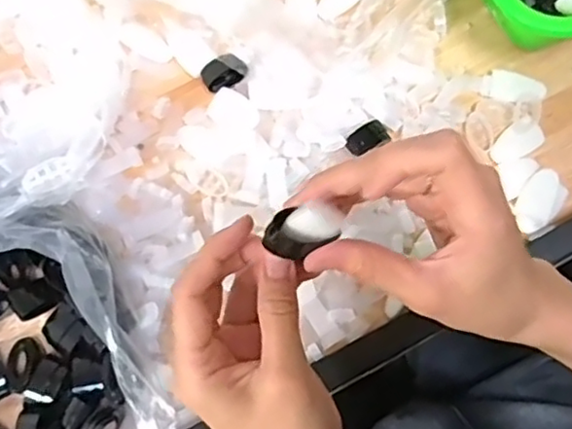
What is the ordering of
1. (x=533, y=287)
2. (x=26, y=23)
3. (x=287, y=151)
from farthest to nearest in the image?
(x=26, y=23), (x=287, y=151), (x=533, y=287)

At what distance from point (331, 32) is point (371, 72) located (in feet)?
0.17

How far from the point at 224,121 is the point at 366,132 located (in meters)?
0.11

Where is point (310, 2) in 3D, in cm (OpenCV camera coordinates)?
(2.1, -17.6, 50.6)

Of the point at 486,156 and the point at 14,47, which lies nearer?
the point at 486,156

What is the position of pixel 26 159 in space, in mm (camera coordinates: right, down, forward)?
(-167, -37, 414)

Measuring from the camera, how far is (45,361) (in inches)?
16.15

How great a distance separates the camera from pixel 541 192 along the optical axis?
0.43m

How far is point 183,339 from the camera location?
0.29 m

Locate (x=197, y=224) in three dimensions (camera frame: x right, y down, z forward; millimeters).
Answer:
(-61, 6, 445)

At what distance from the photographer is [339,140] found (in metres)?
0.45

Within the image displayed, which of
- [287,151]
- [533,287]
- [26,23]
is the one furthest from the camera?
[26,23]

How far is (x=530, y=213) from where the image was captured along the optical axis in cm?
43.1

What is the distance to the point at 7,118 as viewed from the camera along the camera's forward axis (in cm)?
46.2

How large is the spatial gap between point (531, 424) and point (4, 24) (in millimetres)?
505

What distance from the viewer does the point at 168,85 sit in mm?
487

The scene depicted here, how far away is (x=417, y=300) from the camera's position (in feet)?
0.93

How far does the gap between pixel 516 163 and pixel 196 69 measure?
25.3 cm

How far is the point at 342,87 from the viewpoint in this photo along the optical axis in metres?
0.46

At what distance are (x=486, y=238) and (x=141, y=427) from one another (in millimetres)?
234

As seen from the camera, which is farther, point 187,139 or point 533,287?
point 187,139

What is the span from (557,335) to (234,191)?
23.4 cm

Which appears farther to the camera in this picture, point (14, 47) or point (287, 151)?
point (14, 47)
